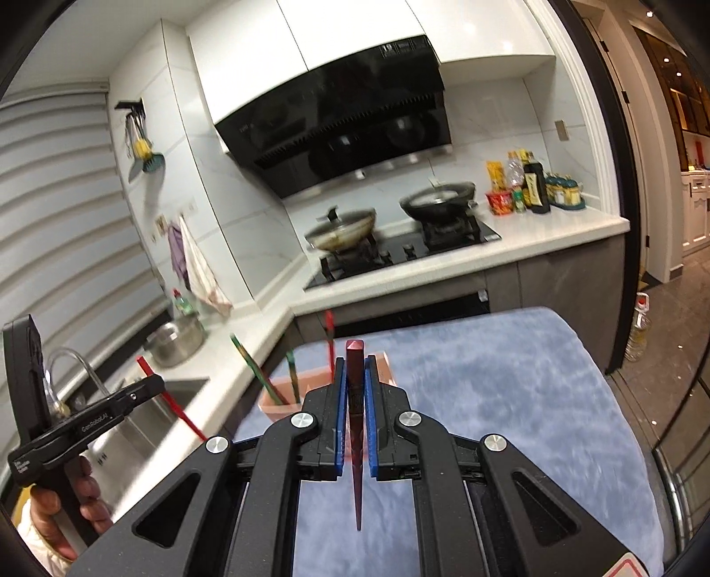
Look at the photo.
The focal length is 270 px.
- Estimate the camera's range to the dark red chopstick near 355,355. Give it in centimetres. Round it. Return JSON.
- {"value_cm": 10}
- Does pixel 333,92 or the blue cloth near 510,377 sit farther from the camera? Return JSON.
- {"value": "pixel 333,92"}
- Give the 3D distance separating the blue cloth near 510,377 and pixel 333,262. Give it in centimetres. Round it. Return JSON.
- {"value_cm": 92}
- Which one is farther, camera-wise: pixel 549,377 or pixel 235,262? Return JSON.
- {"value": "pixel 235,262"}
